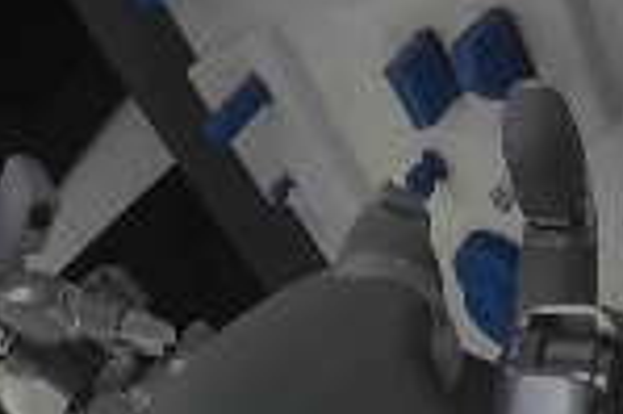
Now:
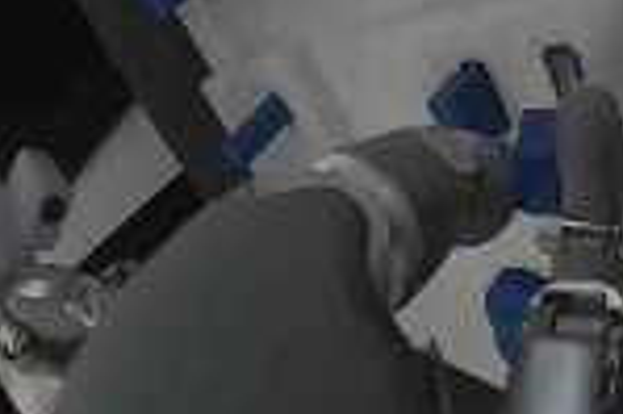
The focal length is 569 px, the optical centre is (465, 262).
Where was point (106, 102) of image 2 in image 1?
[96, 98]
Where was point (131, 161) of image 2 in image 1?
[117, 162]
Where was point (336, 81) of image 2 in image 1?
[308, 58]
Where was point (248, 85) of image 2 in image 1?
[230, 67]
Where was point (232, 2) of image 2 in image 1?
out of view
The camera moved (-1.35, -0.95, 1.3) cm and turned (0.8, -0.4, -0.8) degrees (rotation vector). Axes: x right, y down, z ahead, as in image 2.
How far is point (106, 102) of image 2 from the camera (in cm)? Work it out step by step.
In image 1: (96, 98)
Lens distortion: too large to triangulate
Estimated depth ≈ 115.3 cm
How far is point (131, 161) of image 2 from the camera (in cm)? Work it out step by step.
In image 1: (117, 162)
Lens distortion: too large to triangulate
Estimated depth ≈ 120.0 cm
